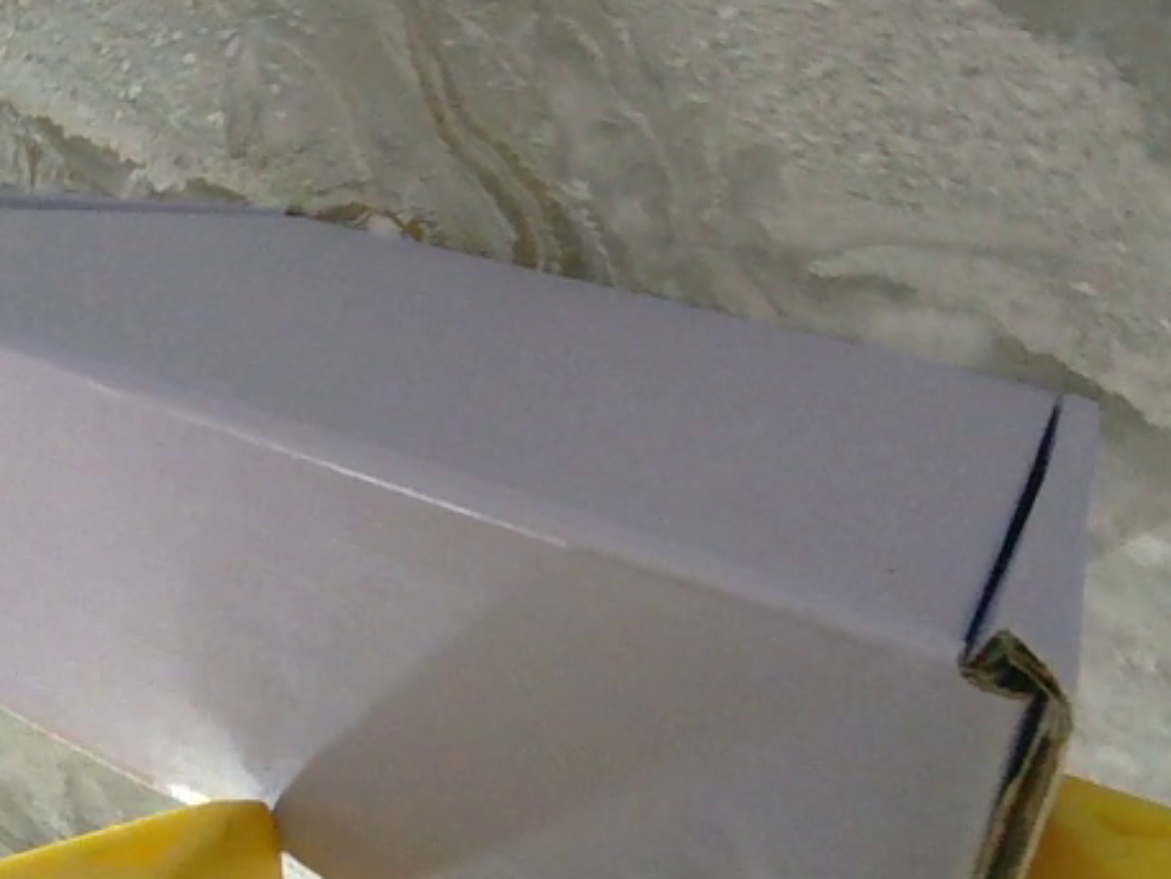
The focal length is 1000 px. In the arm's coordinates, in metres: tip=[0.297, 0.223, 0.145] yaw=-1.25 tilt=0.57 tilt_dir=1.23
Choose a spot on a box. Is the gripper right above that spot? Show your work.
Box: at (506, 585)
Spot straight below the gripper: (622, 836)
Error right in the picture ~ 0.001 m
Error up in the picture ~ 0.027 m
Picture right, in the arm's axes = (cos(yaw), sin(yaw)) = (cos(-1.25), sin(-1.25)) = (0.315, -0.949)
Picture up, in the arm's axes = (-sin(yaw), cos(yaw)) = (0.949, 0.315)
Move = error right * picture right + error up * picture up = 0.001 * (0.315, -0.949) + 0.027 * (0.949, 0.315) = (0.026, 0.008) m
Target = tip + move = (0.297, 0.223) + (0.026, 0.008) = (0.323, 0.231) m
Length of the move = sqrt(0.026**2 + 0.008**2) = 0.027 m
Lined up (within 0.02 m)? 0.027 >= 0.02, so no
